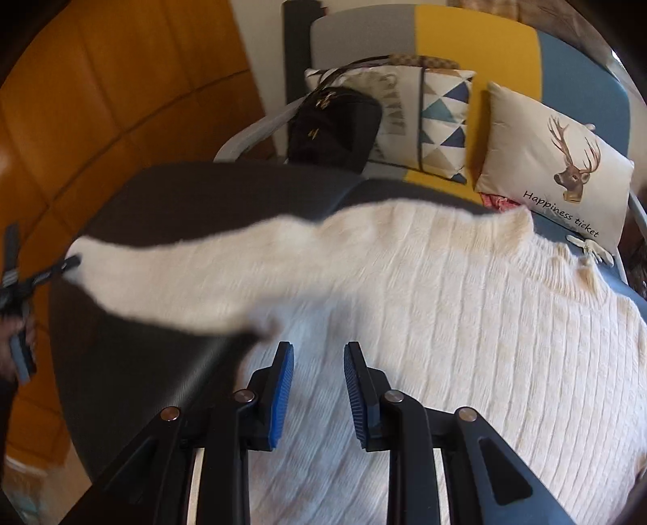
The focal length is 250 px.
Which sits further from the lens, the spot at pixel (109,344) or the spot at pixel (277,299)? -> It would be the spot at pixel (109,344).
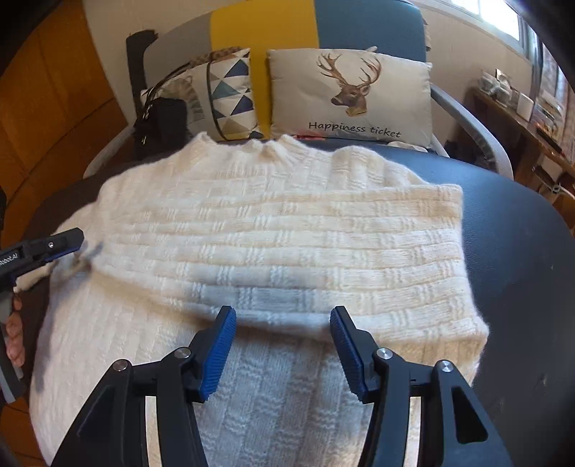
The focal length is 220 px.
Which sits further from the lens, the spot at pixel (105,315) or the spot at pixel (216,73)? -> It would be the spot at pixel (216,73).
